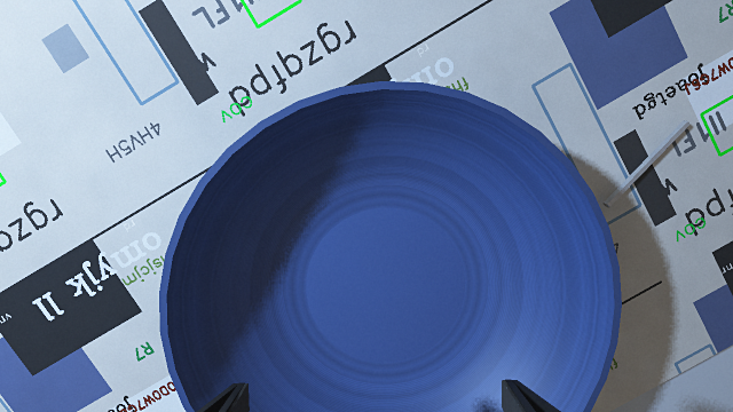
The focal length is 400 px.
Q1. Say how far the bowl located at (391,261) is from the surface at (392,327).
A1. 1.4 in

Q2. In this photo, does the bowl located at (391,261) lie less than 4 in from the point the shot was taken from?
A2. nope

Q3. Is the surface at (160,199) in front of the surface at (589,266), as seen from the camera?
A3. nope

